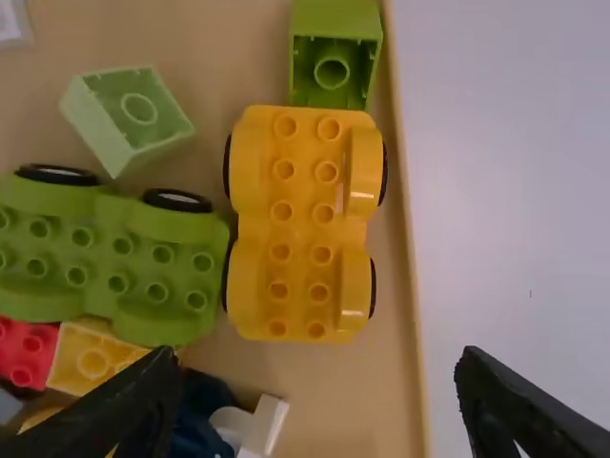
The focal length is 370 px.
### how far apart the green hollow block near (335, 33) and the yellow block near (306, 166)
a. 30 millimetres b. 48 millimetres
b.

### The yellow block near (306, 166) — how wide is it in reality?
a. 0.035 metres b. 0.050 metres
b.

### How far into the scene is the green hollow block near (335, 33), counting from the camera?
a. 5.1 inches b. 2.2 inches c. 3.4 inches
a.

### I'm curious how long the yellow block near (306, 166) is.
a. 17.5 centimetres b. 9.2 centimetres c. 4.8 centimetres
b.

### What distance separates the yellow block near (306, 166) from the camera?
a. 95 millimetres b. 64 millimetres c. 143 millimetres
c.

